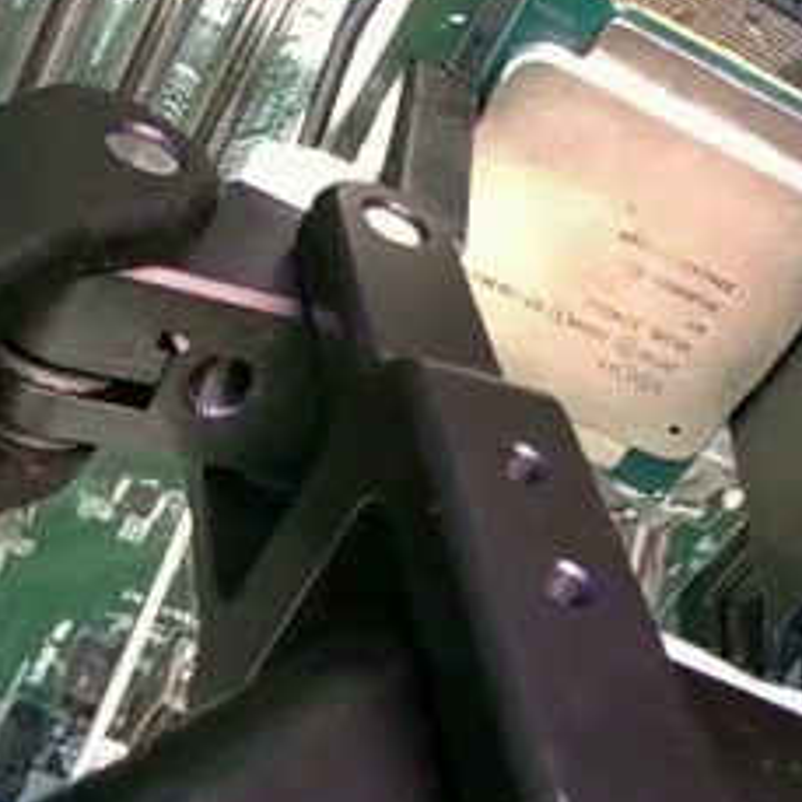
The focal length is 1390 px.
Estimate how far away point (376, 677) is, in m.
0.073
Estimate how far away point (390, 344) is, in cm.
9.4
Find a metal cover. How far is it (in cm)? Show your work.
Pixel: (660, 243)
Edge pixels: (480, 121), (790, 337)
Span in the image = √((790 - 480)² + (337 - 121)²) = 378 px
Physical span ≈ 4.2 cm
Depth = focal length · physical span / span in the image = 1390 · 4.2 / 378 = 15.4 cm
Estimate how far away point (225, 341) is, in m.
0.103
